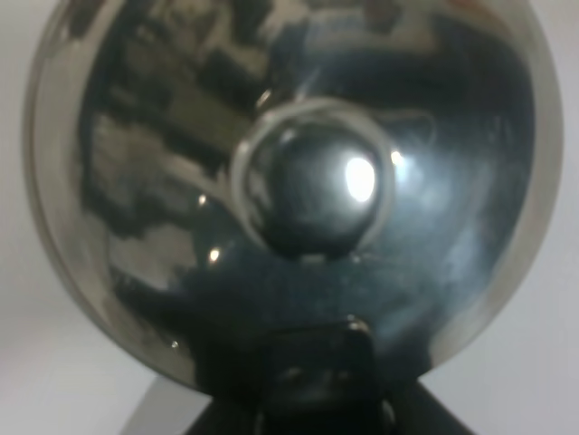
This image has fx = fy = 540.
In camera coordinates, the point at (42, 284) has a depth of 21.6 centimeters.
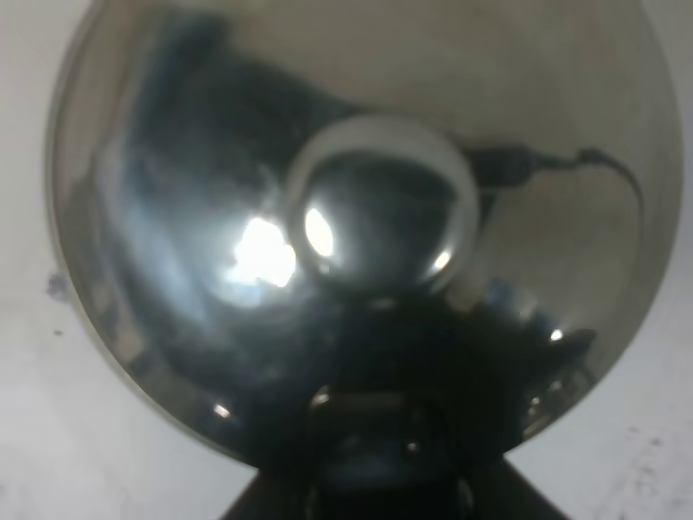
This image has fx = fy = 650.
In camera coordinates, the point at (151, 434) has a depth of 21.7 centimeters.
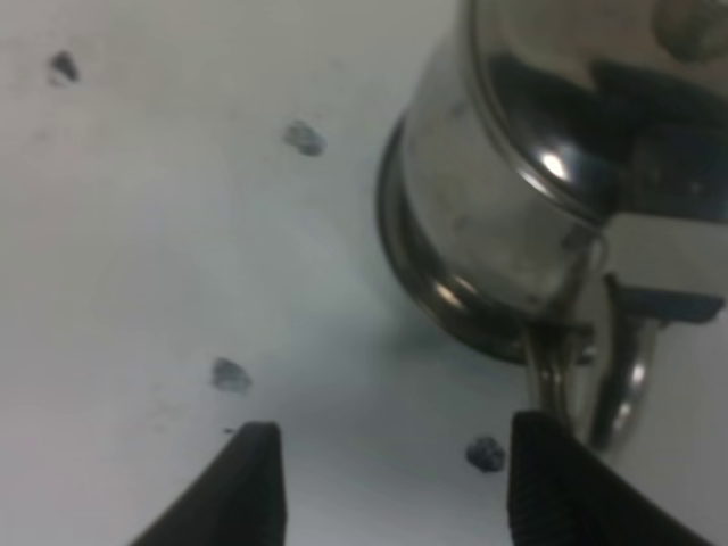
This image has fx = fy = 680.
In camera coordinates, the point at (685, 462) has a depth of 18.4 centimeters.
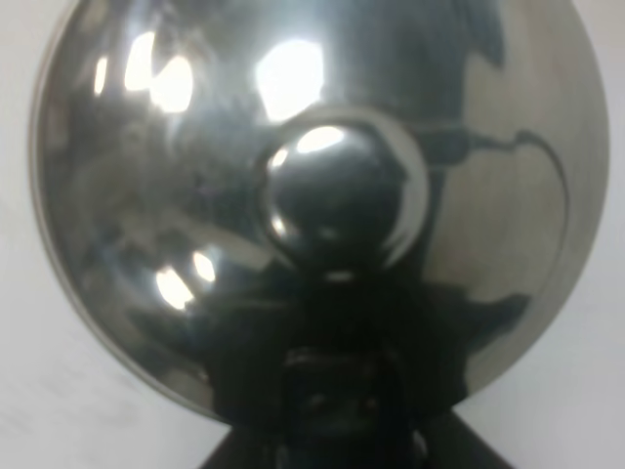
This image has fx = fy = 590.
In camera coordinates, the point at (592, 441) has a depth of 36.5 centimeters.
